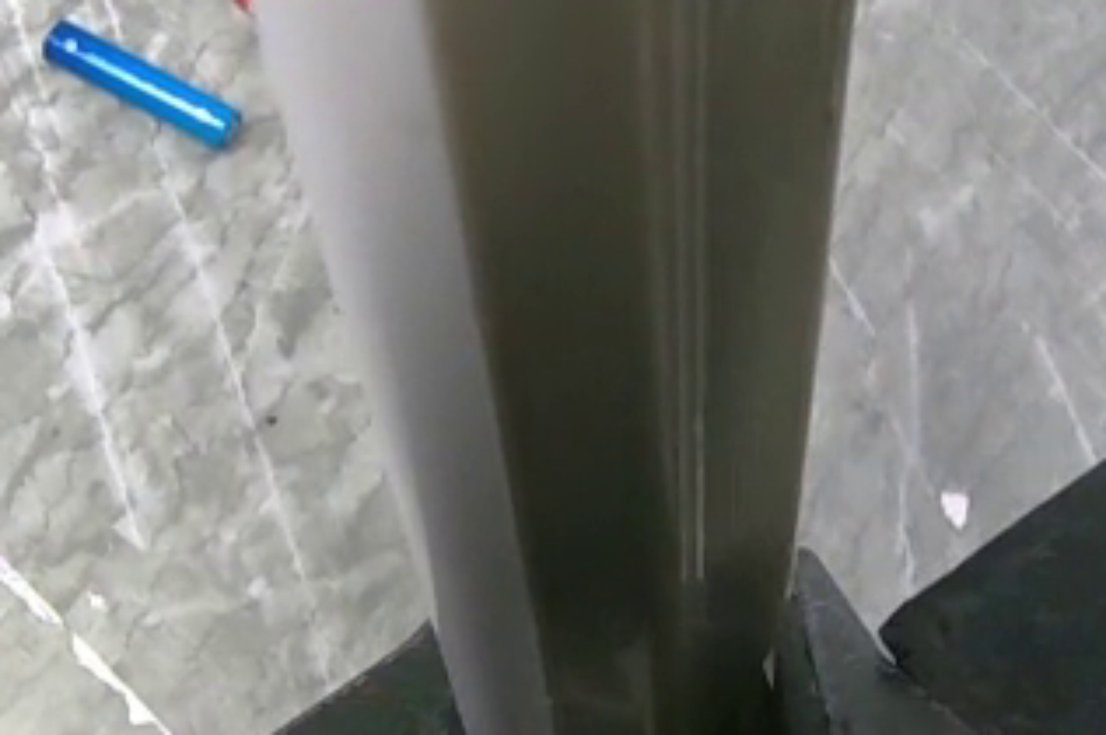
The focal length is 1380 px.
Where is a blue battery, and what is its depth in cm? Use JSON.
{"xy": [110, 68], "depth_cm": 30.2}
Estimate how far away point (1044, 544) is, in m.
0.115
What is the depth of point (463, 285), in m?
0.050
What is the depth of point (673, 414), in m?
0.061
